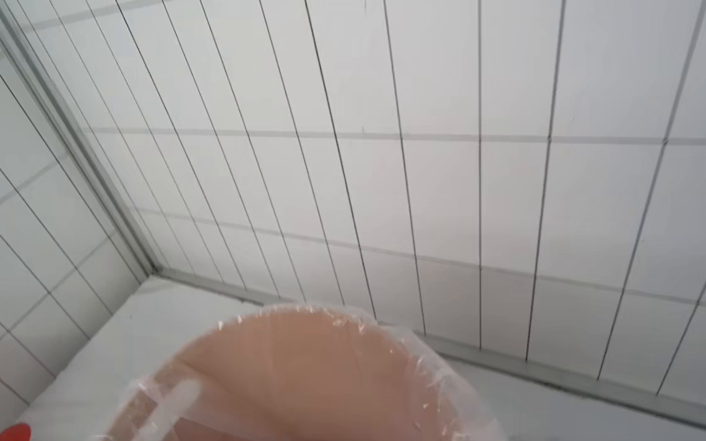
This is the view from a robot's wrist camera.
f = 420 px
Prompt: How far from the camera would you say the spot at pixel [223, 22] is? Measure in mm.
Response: It's 441 mm away.

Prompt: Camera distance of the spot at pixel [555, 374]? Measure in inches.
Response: Roughly 21.2 in from the viewpoint.

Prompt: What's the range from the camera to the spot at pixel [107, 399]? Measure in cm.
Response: Approximately 62.8 cm.

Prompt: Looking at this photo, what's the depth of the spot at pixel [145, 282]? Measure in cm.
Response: Looks like 82.5 cm.

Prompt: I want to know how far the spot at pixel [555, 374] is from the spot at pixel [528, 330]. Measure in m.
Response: That's roughly 0.073 m.

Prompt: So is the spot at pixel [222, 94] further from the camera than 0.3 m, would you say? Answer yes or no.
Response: yes

